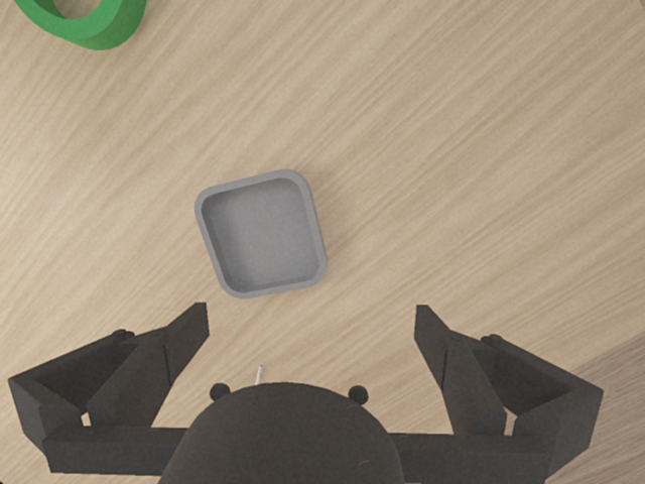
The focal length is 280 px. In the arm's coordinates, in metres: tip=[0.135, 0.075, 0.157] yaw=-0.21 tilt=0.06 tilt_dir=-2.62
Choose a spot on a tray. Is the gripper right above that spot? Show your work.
Tray: at (262, 234)
Spot straight below the gripper: (327, 242)
Gap right in the picture ≈ -0.065 m
Gap up in the picture ≈ 0.009 m
Picture right, in the arm's axes = (cos(yaw), sin(yaw)) = (cos(-0.21), sin(-0.21)) = (0.978, -0.208)
Picture up, in the arm's axes = (-sin(yaw), cos(yaw)) = (0.208, 0.978)
Move = gap right × picture right + gap up × picture up = -0.065 × (0.978, -0.208) + 0.009 × (0.208, 0.978) = (-0.062, 0.022) m
New position = tip + move = (0.135, 0.075) + (-0.062, 0.022) = (0.073, 0.097) m
Length of the move = √((-0.062)² + 0.022²) = 0.066 m
Lined up (within 0.02 m)? 0.066 ≥ 0.02, so no
